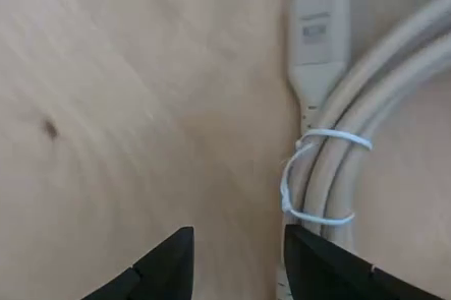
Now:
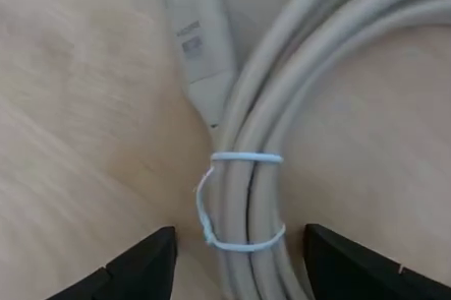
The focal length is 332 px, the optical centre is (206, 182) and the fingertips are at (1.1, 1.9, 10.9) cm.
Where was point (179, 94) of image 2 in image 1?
[278, 72]
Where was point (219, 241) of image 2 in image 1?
[295, 210]
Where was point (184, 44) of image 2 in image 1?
[305, 28]
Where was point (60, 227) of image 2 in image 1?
[125, 169]
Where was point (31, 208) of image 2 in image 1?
[101, 146]
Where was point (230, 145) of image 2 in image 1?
[331, 125]
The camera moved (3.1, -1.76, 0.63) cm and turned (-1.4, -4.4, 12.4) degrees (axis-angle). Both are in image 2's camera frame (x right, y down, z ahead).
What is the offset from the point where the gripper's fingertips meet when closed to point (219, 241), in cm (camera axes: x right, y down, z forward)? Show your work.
In image 1: (295, 210)
Lens distortion: small
Without the rotation = (295, 210) rotated by (1.4, 4.4, -12.4) degrees = (326, 179)
Disparity in x = 326 − 219 = 107 px
Pixels from centre = 326 − 206 = 120 px
Depth = (focal length × move right − pixels from centre × move ahead) / disparity = (332 × 3.1 − 120 × 0.63) / 107 = (1029.2 − 75.6) / 107 = 953.6 / 107 = 8.9 cm
Right of the camera = (x − centre x) × depth / focal length = (219 − 206) × 8.9 / 332 = 0.3 cm
Down from the camera = (y − centre y) × depth / focal length = (241 − 182) × 8.9 / 332 = 1.6 cm
Offset = (right, down, depth) − fingertips = (0.3, 1.6, 8.9) − (1.1, 1.9, 10.9) = (-0.8, -0.3, -2.0) cm
Would closing now pinch that exact spot? yes
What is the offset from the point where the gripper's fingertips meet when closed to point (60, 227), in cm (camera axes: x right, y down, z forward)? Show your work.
In image 1: (125, 169)
Lens distortion: small
Without the rotation = (125, 169) rotated by (1.4, 4.4, -12.4) degrees = (150, 176)
Disparity in x = 150 − 60 = 90 px
Pixels from centre = 150 − 206 = -56 px
Depth = (focal length × move right − pixels from centre × move ahead) / disparity = (332 × 3.1 − (-56) × 0.63) / 90 = (1029.2 − (-35.28)) / 90 = 1064.48 / 90 = 11.8 cm
Right of the camera = (x − centre x) × depth / focal length = (60 − 206) × 11.8 / 332 = -5.2 cm
Down from the camera = (y − centre y) × depth / focal length = (227 − 182) × 11.8 / 332 = 1.6 cm
Offset = (right, down, depth) − fingertips = (-5.2, 1.6, 11.8) − (1.1, 1.9, 10.9) = (-6.3, -0.3, 0.9) cm
Would closing now pinch that exact spot? no
